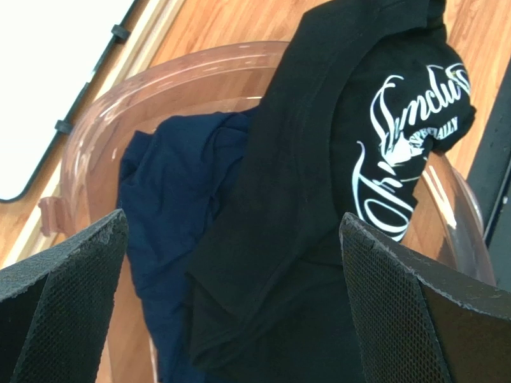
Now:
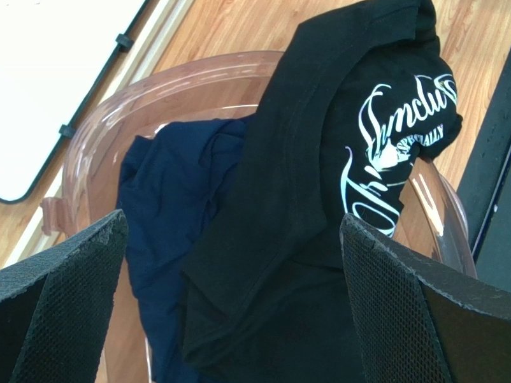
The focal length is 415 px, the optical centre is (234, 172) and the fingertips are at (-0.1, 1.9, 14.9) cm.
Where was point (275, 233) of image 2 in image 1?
[284, 232]
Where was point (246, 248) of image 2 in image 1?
[254, 247]
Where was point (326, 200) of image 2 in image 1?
[337, 197]
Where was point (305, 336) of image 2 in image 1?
[316, 336]
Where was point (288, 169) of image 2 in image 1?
[296, 165]
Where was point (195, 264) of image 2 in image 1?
[201, 264]
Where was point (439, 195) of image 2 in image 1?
[451, 189]
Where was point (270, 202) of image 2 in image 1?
[278, 200]
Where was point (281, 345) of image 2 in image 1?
[291, 346]
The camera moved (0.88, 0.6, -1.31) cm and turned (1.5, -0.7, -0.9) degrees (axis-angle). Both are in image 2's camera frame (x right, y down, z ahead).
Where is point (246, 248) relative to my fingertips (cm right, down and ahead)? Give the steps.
Match in image 1: (254, 247)
Lens distortion: small
Corrected for the turn = (254, 247) rotated by (-1.5, 0.7, 0.9) degrees = (258, 259)
Disparity in x = 258 - 246 = 12 px
Pixels from centre = 258 - 234 = 24 px
Depth = (focal length · move right - pixels from centre · move ahead) / disparity = (415 · 0.88 - 24 · (-1.31)) / 12 = (365.2 - (-31.44)) / 12 = 396.64 / 12 = 33.1 cm
Right of the camera = (x - centre x) · depth / focal length = (246 - 234) · 33.1 / 415 = 1.0 cm
Down from the camera = (y - centre y) · depth / focal length = (248 - 172) · 33.1 / 415 = 6.1 cm
Offset = (right, down, depth) - fingertips = (1.0, 6.1, 33.1) - (-0.1, 1.9, 14.9) = (1.1, 4.2, 18.2) cm
Would closing now pinch that exact spot? no
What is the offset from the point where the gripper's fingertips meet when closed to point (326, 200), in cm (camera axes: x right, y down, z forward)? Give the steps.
Match in image 1: (337, 197)
Lens distortion: small
Corrected for the turn = (337, 197) rotated by (-1.5, 0.7, 0.9) degrees = (342, 210)
Disparity in x = 342 - 326 = 16 px
Pixels from centre = 342 - 234 = 108 px
Depth = (focal length · move right - pixels from centre · move ahead) / disparity = (415 · 0.88 - 108 · (-1.31)) / 16 = (365.2 - (-141.48)) / 16 = 506.68 / 16 = 31.7 cm
Right of the camera = (x - centre x) · depth / focal length = (326 - 234) · 31.7 / 415 = 7.0 cm
Down from the camera = (y - centre y) · depth / focal length = (200 - 172) · 31.7 / 415 = 2.1 cm
Offset = (right, down, depth) - fingertips = (7.0, 2.1, 31.7) - (-0.1, 1.9, 14.9) = (7.1, 0.2, 16.8) cm
Would closing now pinch that exact spot? no
